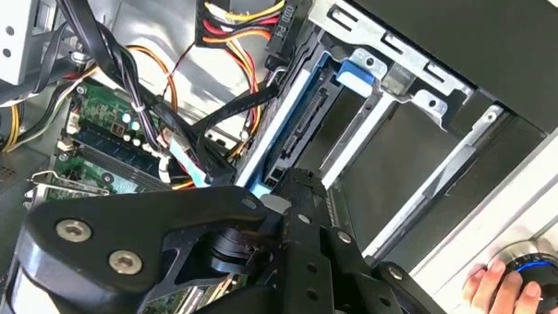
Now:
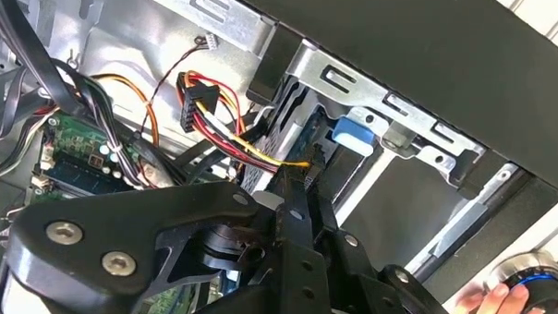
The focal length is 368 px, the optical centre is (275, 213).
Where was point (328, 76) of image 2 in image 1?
[334, 15]
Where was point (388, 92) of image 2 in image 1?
[386, 31]
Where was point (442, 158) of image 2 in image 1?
[434, 102]
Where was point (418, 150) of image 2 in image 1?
[413, 94]
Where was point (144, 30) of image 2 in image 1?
[168, 6]
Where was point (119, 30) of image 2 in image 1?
[145, 6]
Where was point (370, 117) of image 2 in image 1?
[371, 60]
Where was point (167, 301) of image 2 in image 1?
hidden
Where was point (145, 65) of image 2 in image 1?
[168, 40]
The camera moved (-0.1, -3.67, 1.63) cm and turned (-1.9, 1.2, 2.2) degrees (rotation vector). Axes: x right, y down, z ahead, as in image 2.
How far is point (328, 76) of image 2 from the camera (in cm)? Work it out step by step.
Same point in image 1: (334, 15)
Lens distortion: small
Corrected for the turn = (334, 15) rotated by (1.9, -1.2, -2.2) degrees = (319, -2)
Disparity in y = -2 - 76 = -78 px
Pixels from centre = -2 - 213 = -215 px
Depth = (focal length · move down - pixels from centre · move ahead) / disparity = (368 · (-3.67) - (-215) · 1.63) / (-78) = (-1350.56 - (-350.45)) / (-78) = -1000.11 / (-78) = 12.8 cm
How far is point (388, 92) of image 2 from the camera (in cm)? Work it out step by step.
Same point in image 1: (386, 31)
Lens distortion: small
Corrected for the turn = (386, 31) rotated by (1.9, -1.2, -2.2) degrees = (372, 13)
Disparity in y = 13 - 92 = -79 px
Pixels from centre = 13 - 213 = -200 px
Depth = (focal length · move down - pixels from centre · move ahead) / disparity = (368 · (-3.67) - (-200) · 1.63) / (-79) = (-1350.56 - (-326)) / (-79) = -1024.56 / (-79) = 13.0 cm
